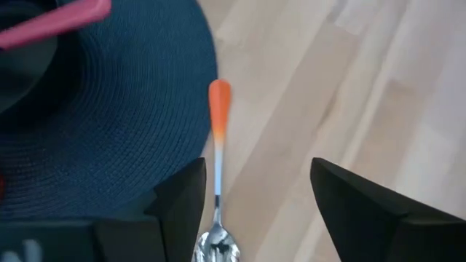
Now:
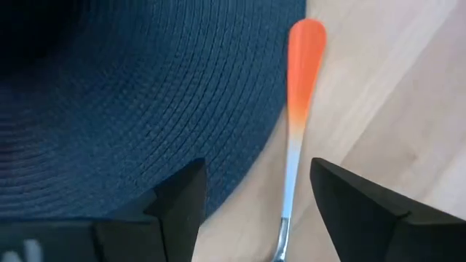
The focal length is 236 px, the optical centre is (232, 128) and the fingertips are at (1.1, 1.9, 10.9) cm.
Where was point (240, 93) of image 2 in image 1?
[184, 124]
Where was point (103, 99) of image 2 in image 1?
[96, 135]
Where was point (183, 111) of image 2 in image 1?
[150, 138]
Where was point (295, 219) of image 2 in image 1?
[224, 196]
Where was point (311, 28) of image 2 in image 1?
[220, 84]
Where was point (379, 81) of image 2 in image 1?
[262, 111]
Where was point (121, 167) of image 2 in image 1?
[110, 178]
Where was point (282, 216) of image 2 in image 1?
[215, 194]
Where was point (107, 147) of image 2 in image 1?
[100, 166]
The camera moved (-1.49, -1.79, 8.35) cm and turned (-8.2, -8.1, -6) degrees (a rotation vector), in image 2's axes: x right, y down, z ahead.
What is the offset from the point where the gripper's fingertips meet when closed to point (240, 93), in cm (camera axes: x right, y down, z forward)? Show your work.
Match in image 1: (184, 124)
Lens distortion: small
Without the rotation = (184, 124) rotated by (8.2, 8.1, 6) degrees = (220, 87)
Shift in x = 220 - 240 = -20 px
Pixels from centre = 220 - 232 = -12 px
Depth = (focal length · move right - pixels from centre · move ahead) / shift = (236 · (-1.49) - (-12) · 8.35) / (-20) = (-351.64 - (-100.2)) / (-20) = -251.44 / (-20) = 12.6 cm
Right of the camera = (x - centre x) · depth / focal length = (240 - 232) · 12.6 / 236 = 0.4 cm
Down from the camera = (y - centre y) · depth / focal length = (93 - 128) · 12.6 / 236 = -1.9 cm
From the fingertips = (right, down, depth) - fingertips = (0.4, -1.9, 12.6) - (1.1, 1.9, 10.9) = (-0.7, -3.8, 1.7) cm
Between the fingers? no
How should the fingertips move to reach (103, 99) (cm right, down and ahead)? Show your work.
Match in image 1: (96, 135)
Lens distortion: small
Without the rotation = (96, 135) rotated by (8.2, 8.1, 6) degrees = (138, 90)
Shift in x = 138 - 103 = 35 px
Pixels from centre = 138 - 232 = -94 px
Depth = (focal length · move right - pixels from centre · move ahead) / shift = (236 · (-1.49) - (-94) · 8.35) / 35 = (-351.64 - (-784.9)) / 35 = 433.26 / 35 = 12.4 cm
Right of the camera = (x - centre x) · depth / focal length = (103 - 232) · 12.4 / 236 = -6.8 cm
Down from the camera = (y - centre y) · depth / focal length = (99 - 128) · 12.4 / 236 = -1.5 cm
From the fingertips = (right, down, depth) - fingertips = (-6.8, -1.5, 12.4) - (1.1, 1.9, 10.9) = (-7.9, -3.4, 1.5) cm
Between the fingers? no
